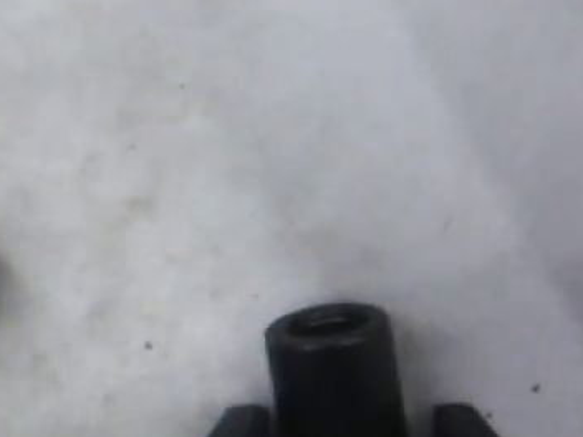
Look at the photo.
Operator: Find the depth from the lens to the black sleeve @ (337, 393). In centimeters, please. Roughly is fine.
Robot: 10 cm
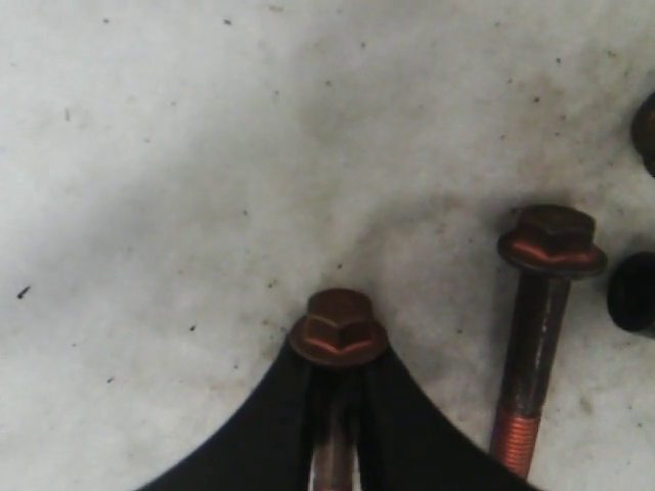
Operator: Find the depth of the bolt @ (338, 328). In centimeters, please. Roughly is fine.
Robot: 10 cm
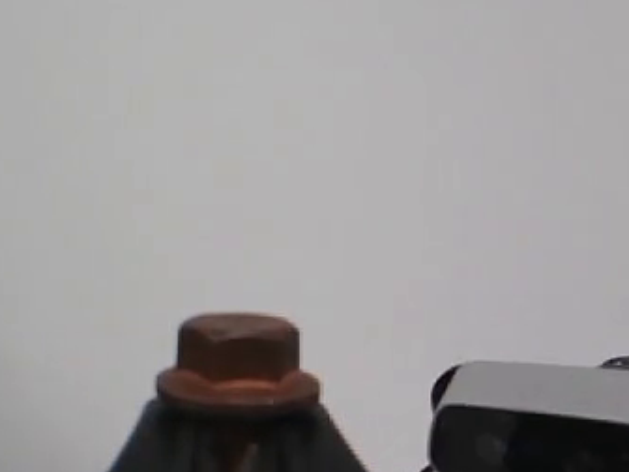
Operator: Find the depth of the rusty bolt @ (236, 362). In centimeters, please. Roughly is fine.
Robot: 11 cm
